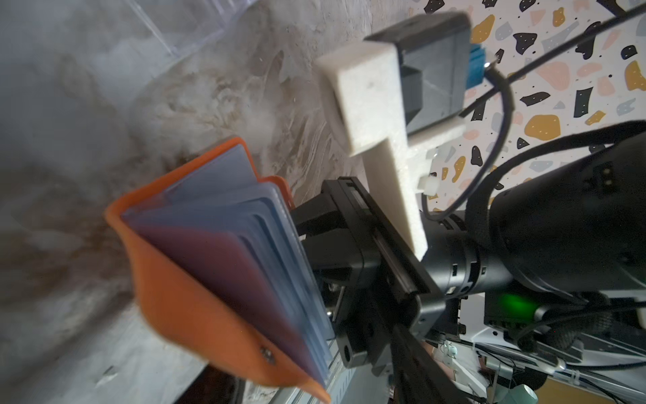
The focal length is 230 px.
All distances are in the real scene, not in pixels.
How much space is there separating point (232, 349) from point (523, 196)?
0.483ft

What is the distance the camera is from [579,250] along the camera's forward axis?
96 mm

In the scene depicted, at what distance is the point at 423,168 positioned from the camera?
10.1cm

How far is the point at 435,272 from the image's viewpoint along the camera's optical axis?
0.421ft

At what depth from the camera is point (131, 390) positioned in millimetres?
98

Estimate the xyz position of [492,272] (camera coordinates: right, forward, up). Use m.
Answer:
(0.105, 0.141, -0.041)

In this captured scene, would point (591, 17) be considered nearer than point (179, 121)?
No

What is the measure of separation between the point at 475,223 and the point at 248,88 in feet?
0.520

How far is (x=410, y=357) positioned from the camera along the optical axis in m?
0.073

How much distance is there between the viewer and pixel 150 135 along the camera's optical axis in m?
0.101

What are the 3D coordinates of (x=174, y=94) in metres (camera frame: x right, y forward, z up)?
(-0.070, 0.109, 0.047)

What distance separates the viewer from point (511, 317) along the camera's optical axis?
0.538 ft

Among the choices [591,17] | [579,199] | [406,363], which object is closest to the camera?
[406,363]

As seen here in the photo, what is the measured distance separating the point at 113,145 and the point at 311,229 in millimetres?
93

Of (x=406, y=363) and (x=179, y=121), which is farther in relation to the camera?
(x=179, y=121)

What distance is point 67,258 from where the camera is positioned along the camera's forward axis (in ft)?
0.261

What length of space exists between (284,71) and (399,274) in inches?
6.22
